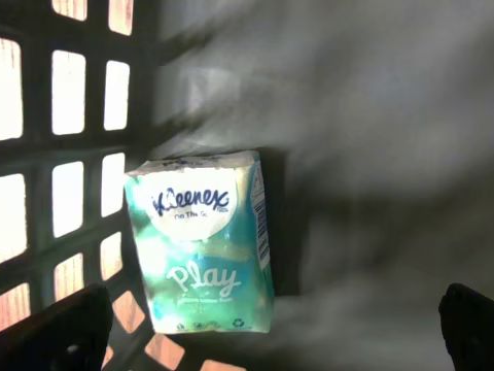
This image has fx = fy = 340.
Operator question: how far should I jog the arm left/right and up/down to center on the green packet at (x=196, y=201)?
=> Along its own axes, the gripper should go toward the green packet by 2.9 centimetres to the left and 1.0 centimetres up.
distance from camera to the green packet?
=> The camera sees the green packet at a depth of 12.8 centimetres.
